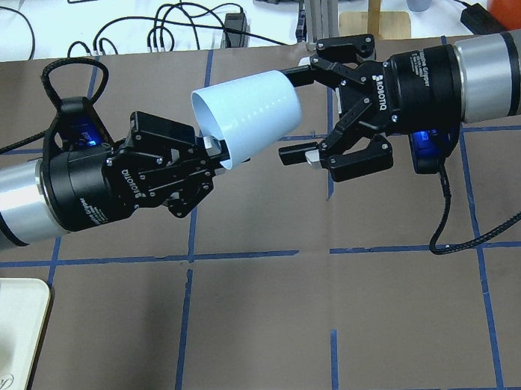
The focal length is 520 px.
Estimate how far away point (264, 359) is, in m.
0.812
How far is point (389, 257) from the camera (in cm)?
87.1
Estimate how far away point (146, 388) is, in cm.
80.3
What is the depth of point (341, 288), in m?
0.855
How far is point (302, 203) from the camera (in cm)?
92.5
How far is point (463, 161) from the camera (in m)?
0.944
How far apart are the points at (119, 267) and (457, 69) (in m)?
0.663
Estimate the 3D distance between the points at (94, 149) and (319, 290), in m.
0.457
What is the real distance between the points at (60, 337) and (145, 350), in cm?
14.3
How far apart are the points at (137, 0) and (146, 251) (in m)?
0.746
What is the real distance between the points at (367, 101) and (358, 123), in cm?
2.1
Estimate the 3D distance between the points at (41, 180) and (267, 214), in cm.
47.5
